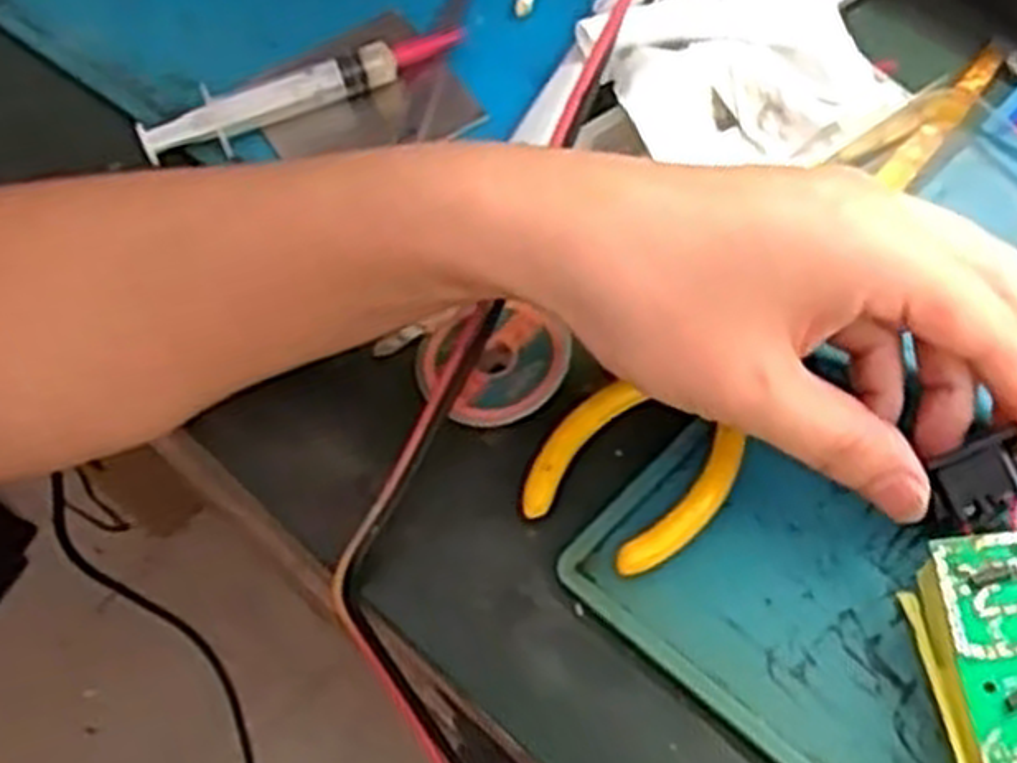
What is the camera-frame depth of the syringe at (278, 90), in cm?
43.4
